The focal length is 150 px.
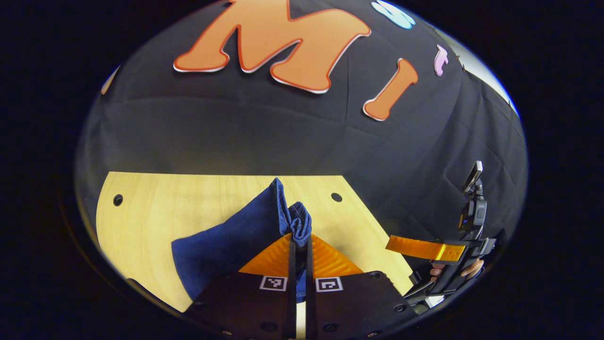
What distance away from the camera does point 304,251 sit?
4.40 inches

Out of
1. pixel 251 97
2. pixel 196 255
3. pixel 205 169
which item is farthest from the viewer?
pixel 205 169

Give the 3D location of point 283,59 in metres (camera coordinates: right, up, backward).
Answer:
(-0.038, 0.272, -0.234)

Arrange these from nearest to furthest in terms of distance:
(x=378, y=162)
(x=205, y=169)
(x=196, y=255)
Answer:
(x=196, y=255) → (x=205, y=169) → (x=378, y=162)

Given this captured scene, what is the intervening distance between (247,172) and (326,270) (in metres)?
0.488

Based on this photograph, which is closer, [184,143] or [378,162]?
[184,143]

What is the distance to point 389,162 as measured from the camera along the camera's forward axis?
65.6cm

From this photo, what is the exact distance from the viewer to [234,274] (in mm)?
61

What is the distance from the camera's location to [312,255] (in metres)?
0.098

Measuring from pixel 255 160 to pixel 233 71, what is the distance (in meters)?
0.321

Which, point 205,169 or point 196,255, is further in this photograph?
point 205,169

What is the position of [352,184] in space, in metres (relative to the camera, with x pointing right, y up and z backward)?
(0.288, -0.077, -0.823)

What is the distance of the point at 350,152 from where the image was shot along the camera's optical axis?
0.613 metres

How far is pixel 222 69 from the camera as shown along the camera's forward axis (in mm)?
207

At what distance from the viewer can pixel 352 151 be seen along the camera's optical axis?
0.610 m

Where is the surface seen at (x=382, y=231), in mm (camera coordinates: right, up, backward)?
(365, -303, -564)

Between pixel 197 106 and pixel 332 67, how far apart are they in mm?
335

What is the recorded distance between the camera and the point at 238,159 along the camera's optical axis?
1.459ft

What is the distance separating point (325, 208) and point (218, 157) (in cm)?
43.5

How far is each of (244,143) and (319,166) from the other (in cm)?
33.9

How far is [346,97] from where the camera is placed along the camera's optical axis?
371 mm

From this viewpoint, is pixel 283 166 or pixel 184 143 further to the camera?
pixel 283 166

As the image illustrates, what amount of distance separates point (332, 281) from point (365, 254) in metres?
0.515
